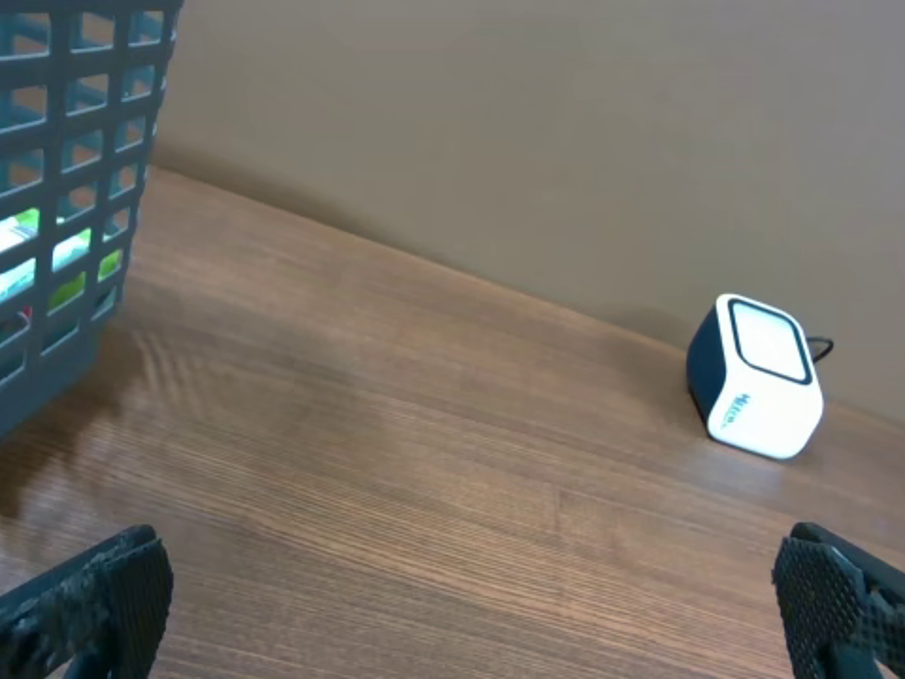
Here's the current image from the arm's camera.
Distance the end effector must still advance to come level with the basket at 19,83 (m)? 0.135 m
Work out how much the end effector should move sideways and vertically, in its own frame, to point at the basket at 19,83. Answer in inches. 5.6 in left / 2.4 in up
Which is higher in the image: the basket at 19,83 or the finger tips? the basket at 19,83
